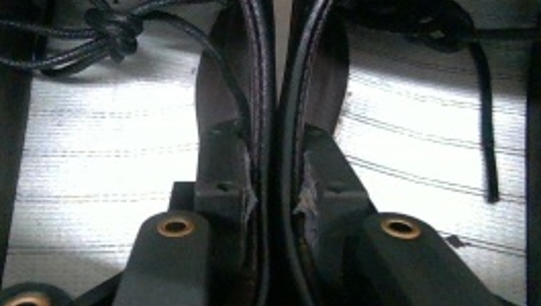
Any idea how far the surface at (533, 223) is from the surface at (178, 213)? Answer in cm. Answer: roughly 16 cm
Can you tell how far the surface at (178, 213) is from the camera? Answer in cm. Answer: roughly 7 cm
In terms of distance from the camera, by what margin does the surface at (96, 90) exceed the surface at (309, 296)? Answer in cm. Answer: roughly 12 cm
